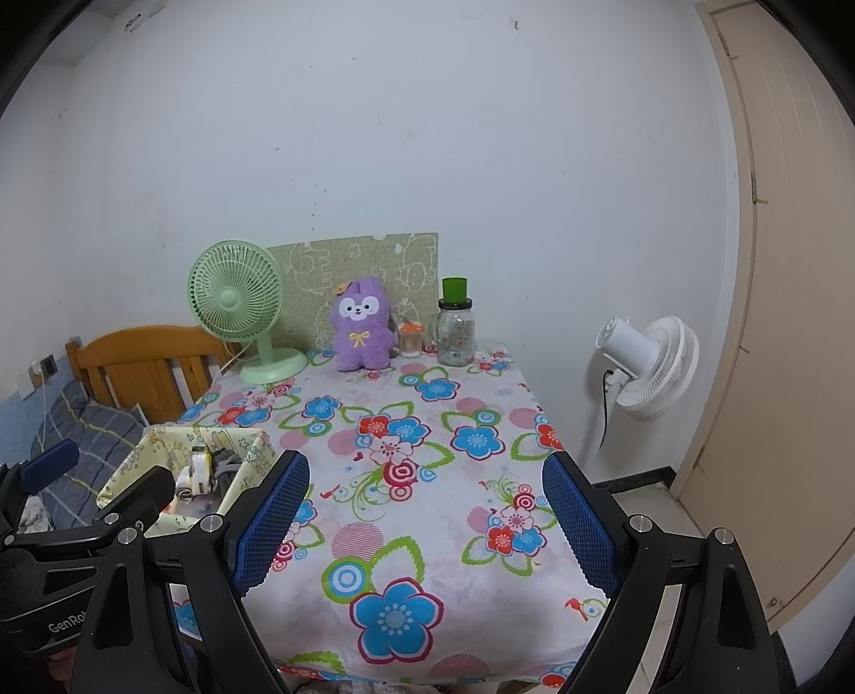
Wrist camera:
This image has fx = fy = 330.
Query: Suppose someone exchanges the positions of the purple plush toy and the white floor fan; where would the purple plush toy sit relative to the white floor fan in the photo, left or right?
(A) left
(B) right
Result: B
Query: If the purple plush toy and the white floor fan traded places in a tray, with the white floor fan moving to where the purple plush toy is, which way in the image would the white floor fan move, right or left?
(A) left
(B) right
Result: A
